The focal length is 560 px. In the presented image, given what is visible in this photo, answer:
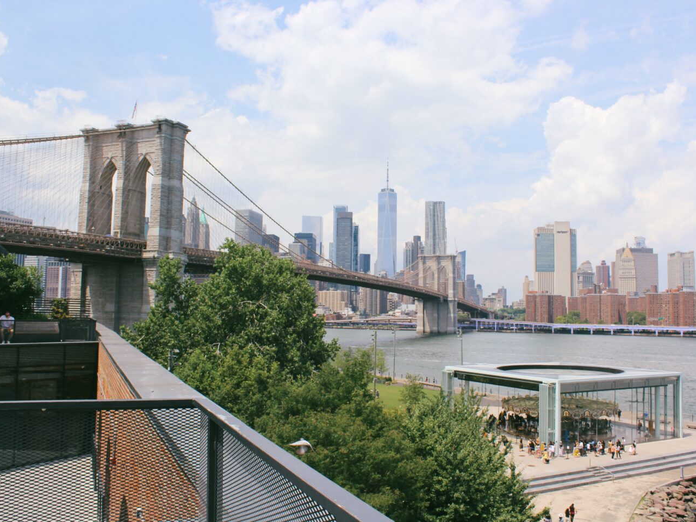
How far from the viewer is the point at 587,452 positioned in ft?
84.4

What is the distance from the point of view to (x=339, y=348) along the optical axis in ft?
100

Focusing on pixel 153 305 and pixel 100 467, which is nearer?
pixel 100 467

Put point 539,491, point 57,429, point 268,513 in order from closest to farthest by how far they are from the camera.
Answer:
point 268,513 < point 57,429 < point 539,491

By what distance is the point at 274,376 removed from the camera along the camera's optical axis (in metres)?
22.5

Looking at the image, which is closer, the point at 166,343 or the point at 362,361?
the point at 362,361

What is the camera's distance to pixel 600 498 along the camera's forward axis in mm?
20353

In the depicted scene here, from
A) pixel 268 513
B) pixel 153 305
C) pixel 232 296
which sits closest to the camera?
pixel 268 513

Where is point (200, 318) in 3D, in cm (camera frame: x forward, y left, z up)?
(2855, 751, -294)

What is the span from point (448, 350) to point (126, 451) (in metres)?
76.7

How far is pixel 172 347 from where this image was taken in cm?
2927

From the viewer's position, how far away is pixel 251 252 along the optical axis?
3338cm

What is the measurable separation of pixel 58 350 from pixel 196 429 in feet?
38.0

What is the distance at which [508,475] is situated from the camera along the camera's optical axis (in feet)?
58.0

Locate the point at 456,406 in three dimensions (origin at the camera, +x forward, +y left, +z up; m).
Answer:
(18.56, -3.62, -4.87)

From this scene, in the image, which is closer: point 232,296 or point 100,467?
point 100,467

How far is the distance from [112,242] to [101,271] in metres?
3.73

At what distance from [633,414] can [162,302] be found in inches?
1193

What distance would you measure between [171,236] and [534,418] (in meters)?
27.8

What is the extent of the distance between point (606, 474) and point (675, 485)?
98.8 inches

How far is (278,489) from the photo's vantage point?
1.85 meters

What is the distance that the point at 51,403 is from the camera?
262cm

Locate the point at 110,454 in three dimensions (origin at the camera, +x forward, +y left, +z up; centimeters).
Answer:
(305, 129, -105)
